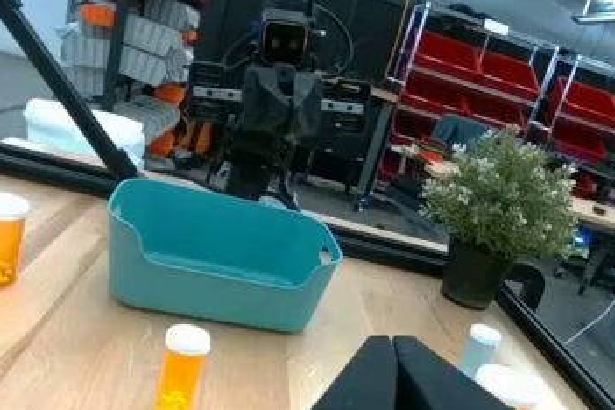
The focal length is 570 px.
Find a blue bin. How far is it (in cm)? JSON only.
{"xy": [212, 237], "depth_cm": 58.5}
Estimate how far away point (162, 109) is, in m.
2.981
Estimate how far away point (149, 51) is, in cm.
254.6
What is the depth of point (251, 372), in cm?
44.0
